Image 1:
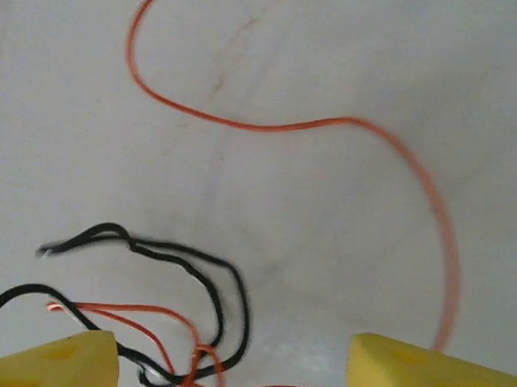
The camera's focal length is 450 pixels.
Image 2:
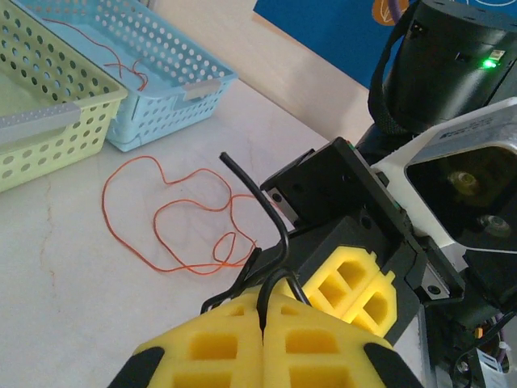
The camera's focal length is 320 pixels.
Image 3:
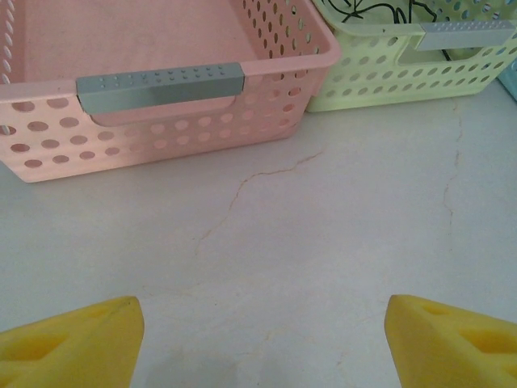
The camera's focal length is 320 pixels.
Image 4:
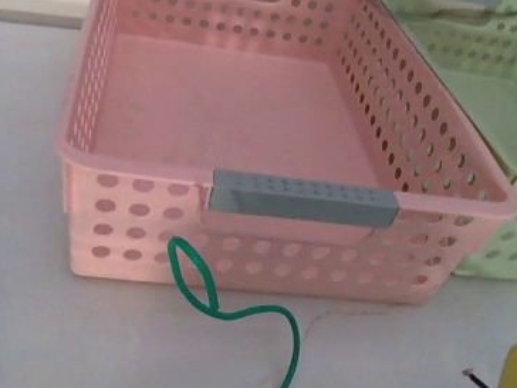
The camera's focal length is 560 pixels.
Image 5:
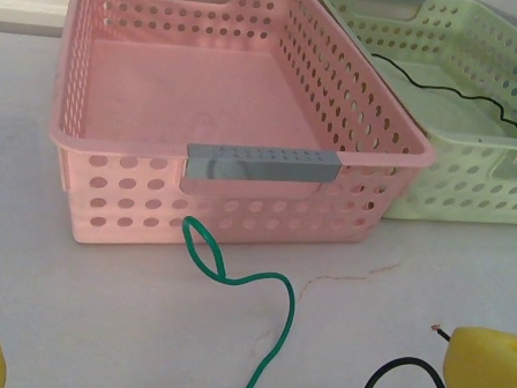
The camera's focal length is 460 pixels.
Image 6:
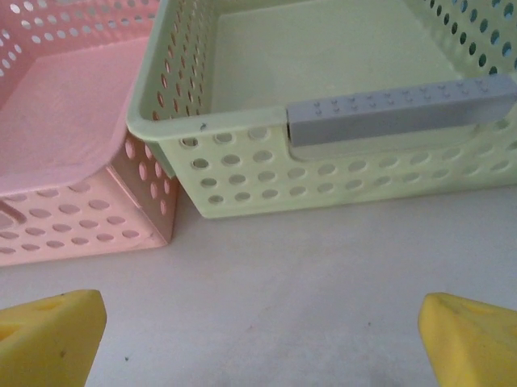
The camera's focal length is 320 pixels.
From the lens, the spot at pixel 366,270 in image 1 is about 13 centimeters away.
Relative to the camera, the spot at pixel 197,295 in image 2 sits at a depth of 28 centimeters.
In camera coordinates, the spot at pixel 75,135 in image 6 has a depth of 26 centimeters.
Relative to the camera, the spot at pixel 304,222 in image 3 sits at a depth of 22 centimeters.
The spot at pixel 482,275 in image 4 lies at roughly 33 centimeters from the camera.
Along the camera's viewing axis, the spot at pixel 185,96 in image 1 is 15 centimeters out.
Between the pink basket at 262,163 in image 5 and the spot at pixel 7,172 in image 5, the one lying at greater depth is the spot at pixel 7,172 in image 5.
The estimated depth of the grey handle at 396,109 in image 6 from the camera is 11 centimeters.
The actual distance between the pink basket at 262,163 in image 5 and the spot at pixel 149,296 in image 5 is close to 10 centimeters.
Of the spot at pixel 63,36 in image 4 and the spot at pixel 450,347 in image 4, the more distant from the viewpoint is the spot at pixel 63,36 in image 4.
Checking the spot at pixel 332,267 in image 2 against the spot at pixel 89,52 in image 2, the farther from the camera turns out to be the spot at pixel 89,52 in image 2.
